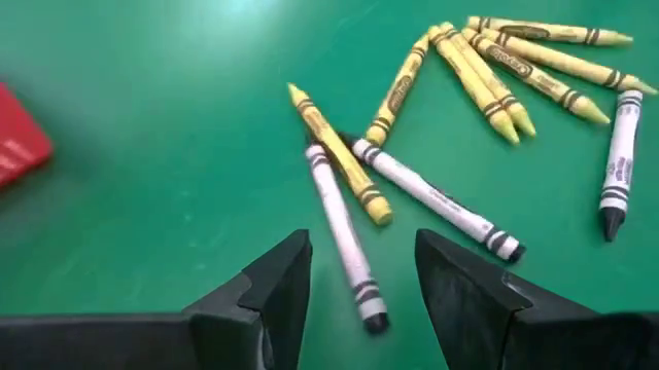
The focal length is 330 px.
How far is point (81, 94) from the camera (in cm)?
19.1
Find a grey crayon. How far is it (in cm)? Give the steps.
Position in the image: (343, 236)
Edge pixels: (316, 144), (380, 333)
Apparent span = √((380 − 316)² + (333 − 144)²) = 200 px
True span ≈ 8.7 cm
Depth = focal length × true span ÷ apparent span = 330 × 8.7 ÷ 200 = 14.4 cm
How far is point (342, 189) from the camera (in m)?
0.15
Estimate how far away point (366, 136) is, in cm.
16.5
